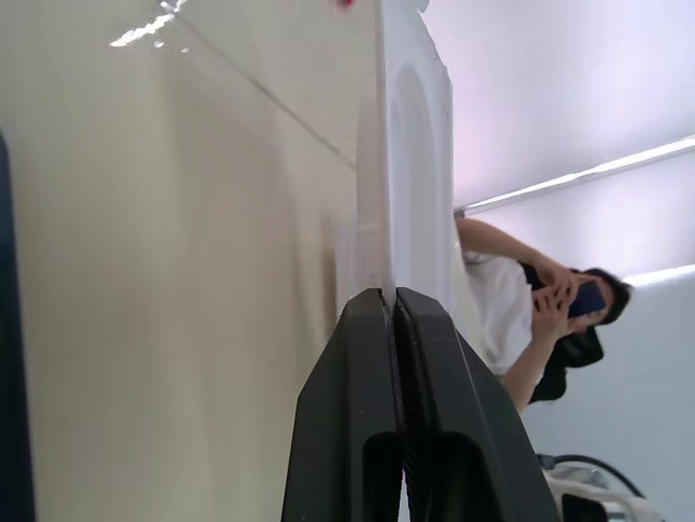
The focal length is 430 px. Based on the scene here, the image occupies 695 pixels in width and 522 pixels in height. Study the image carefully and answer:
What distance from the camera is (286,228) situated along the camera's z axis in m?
0.28

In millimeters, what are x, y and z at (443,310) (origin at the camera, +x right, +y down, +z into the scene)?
(19, 9, 83)

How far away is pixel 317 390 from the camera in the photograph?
2.63 inches

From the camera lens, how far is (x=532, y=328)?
97.5 centimetres

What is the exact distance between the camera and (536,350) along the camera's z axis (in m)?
0.96

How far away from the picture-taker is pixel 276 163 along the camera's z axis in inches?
11.28

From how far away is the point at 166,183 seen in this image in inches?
7.60

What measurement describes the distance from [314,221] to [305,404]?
253 mm

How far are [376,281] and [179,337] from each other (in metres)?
0.11

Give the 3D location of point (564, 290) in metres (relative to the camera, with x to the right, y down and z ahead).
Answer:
(0.485, 0.063, 0.946)

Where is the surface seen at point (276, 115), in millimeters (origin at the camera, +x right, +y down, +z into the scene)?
(-50, -104, 301)

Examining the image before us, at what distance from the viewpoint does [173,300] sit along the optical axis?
0.18 meters

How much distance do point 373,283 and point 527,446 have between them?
4.8cm

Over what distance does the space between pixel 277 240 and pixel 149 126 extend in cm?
9.9

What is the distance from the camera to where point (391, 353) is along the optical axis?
7.0 centimetres

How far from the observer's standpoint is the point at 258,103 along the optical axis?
28.4 centimetres
